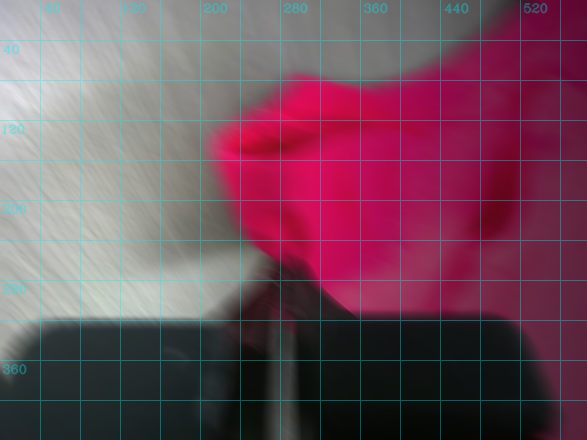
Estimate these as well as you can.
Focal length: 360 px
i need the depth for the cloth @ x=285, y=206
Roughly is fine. Its depth is about 0.15 metres.
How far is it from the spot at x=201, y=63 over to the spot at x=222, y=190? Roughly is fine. I get 0.05 metres.
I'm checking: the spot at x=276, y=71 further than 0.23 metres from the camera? no
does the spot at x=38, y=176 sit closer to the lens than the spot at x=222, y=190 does yes
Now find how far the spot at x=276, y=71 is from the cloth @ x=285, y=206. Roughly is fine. Just about 0.05 metres.
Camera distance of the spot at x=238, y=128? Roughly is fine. About 0.13 metres.
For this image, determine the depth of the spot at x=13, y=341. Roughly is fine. Its depth is about 0.13 metres.
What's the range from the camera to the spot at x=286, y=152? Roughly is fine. That's 0.14 metres.
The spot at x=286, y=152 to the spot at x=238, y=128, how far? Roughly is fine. It's about 0.02 metres.
